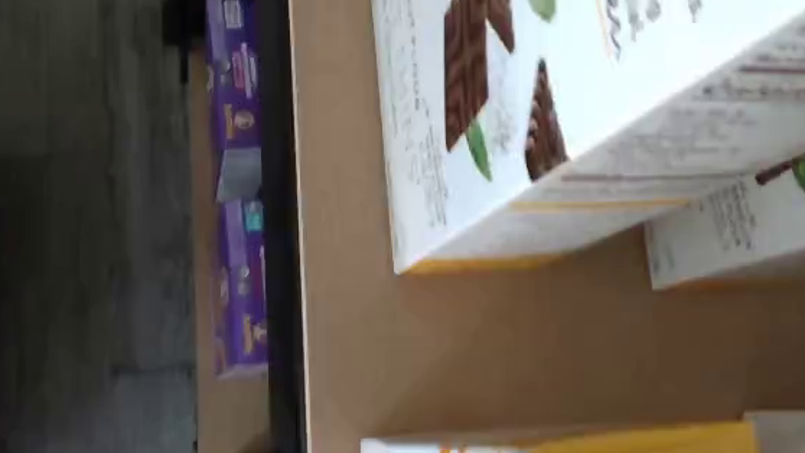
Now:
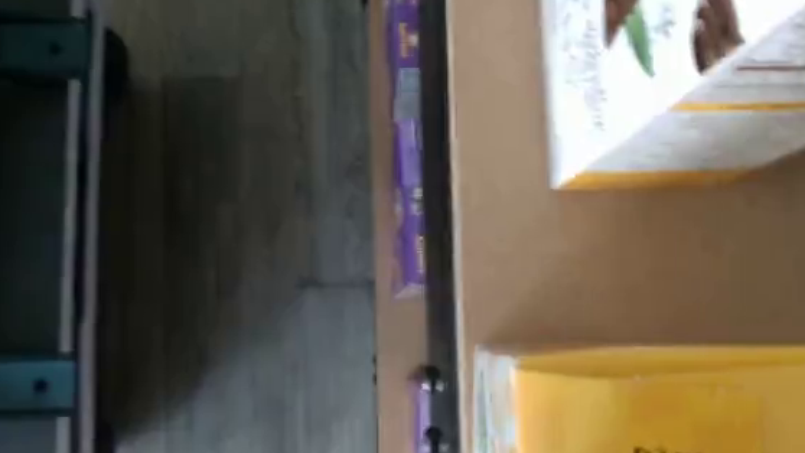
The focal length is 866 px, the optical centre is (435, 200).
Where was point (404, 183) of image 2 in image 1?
[231, 264]
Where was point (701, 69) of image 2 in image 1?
[533, 179]
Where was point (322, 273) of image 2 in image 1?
[137, 358]
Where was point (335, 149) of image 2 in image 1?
[152, 228]
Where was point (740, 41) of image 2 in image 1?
[565, 158]
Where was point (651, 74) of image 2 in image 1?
[489, 178]
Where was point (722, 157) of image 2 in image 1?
[545, 245]
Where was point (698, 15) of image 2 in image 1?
[529, 134]
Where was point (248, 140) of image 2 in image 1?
[57, 220]
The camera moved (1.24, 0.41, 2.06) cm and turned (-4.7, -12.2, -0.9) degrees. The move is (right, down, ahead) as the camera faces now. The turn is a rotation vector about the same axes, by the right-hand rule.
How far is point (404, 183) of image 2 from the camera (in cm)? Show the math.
Match in image 1: (231, 264)
Lens distortion: small
Corrected for the turn = (231, 264) rotated by (4.7, 12.2, 0.9) degrees = (419, 190)
Parallax in x = 419 - 404 = 15 px
Pixels from centre = 419 - 435 = -16 px
Depth = (focal length * move right - pixels from centre * move ahead) / parallax = (866 * 1.24 - (-16) * 2.06) / 15 = (1073.84 - (-32.96)) / 15 = 1106.8 / 15 = 73.8 cm
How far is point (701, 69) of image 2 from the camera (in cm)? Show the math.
Match in image 1: (533, 179)
Lens distortion: small
Corrected for the turn = (533, 179) rotated by (4.7, 12.2, 0.9) degrees = (730, 108)
Parallax in y = 108 - 69 = 39 px
Pixels from centre = 108 - 200 = -92 px
Depth = (focal length * move down - pixels from centre * move ahead) / parallax = (866 * 0.41 - (-92) * 2.06) / 39 = (355.06 - (-189.52)) / 39 = 544.58 / 39 = 14.0 cm
